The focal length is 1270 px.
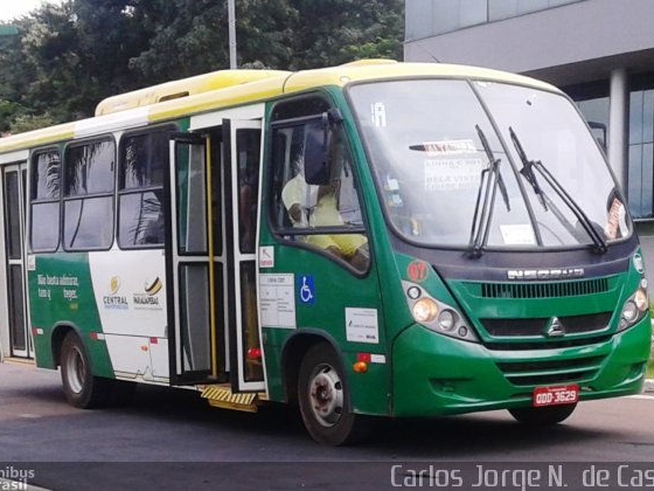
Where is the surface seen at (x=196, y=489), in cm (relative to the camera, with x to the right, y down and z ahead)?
(-90, 168, 874)

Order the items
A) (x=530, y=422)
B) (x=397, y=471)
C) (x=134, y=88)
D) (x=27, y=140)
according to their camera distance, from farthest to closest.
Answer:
(x=134, y=88)
(x=27, y=140)
(x=530, y=422)
(x=397, y=471)

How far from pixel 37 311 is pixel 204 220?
4.07 m

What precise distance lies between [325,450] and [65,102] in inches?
1648

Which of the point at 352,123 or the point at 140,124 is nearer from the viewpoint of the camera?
the point at 352,123

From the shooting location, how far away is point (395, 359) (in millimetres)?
9384

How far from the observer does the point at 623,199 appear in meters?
10.6

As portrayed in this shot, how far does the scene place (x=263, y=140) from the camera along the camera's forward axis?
10.9 m

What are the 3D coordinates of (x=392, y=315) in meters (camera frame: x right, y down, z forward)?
(0.49, 0.51, 9.38)

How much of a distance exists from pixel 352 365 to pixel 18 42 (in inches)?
1673

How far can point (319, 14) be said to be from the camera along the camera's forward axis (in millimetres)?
50093

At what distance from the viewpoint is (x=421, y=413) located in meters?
9.37

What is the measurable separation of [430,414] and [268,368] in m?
1.93

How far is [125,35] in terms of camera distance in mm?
47948

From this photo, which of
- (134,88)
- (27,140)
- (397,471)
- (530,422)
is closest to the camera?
(397,471)

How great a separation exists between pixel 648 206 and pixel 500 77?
77.2 feet

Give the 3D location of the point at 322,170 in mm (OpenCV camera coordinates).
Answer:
(-32, -595, 10039)

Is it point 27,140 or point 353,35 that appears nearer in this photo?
point 27,140

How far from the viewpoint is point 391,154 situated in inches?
385

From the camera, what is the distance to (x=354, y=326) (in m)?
9.77

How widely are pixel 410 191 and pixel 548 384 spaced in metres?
1.79

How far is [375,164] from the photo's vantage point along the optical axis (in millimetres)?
9696

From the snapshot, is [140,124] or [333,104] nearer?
[333,104]
